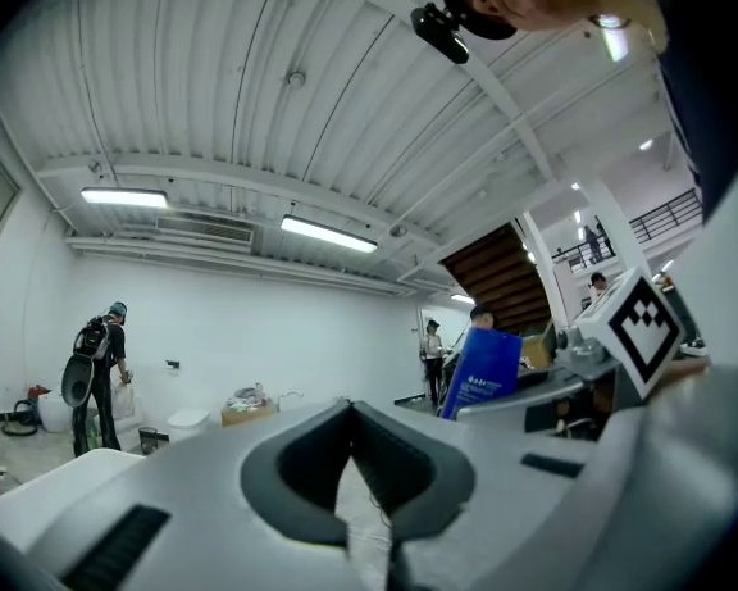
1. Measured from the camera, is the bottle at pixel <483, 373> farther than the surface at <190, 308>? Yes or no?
no
